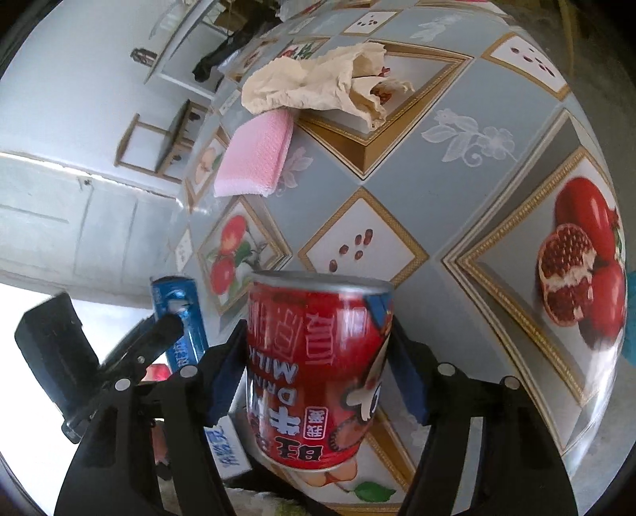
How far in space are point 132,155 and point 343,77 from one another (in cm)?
168.9

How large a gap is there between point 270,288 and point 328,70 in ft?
0.496

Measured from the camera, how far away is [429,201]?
122 mm

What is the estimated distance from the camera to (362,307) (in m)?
0.083

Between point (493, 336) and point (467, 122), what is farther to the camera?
point (467, 122)

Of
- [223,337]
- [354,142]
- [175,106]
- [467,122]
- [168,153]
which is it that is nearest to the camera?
[467,122]

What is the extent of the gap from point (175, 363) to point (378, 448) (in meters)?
0.154

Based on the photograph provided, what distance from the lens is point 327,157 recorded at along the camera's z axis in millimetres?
180

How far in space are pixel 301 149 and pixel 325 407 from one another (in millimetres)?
198

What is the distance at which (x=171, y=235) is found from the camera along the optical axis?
1.296 feet

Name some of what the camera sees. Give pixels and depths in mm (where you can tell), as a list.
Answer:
- pink sponge (254, 159): 200 mm
- red drink can (318, 369): 79 mm
- toothpaste box (226, 448)
- table (398, 167): 138 mm
- crumpled beige paper (318, 79): 137 mm

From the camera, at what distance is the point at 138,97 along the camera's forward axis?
1061mm

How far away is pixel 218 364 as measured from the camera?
81 mm

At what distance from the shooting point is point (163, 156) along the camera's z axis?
3.708ft

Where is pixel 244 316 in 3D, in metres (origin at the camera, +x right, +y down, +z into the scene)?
(-0.063, 0.049, 0.211)

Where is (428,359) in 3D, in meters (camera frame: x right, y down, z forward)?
(0.043, 0.036, 0.080)

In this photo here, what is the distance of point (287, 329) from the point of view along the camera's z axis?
81mm

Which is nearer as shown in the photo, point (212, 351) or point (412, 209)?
point (212, 351)
